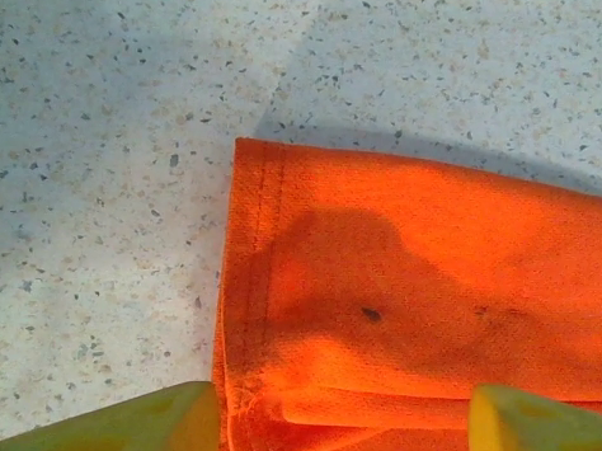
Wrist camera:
Operator: Depth of the point at column 376, row 424 from the viewer? I need it in millimetres. Leave out the unit.
Robot: 170
Operator: Depth of the point at column 546, row 247 from the viewer? I need it in millimetres. Leave out the unit.
Robot: 187
Operator: Depth of the point at column 592, row 297 from the viewer? I need it in millimetres. Leave out the unit.
Robot: 190
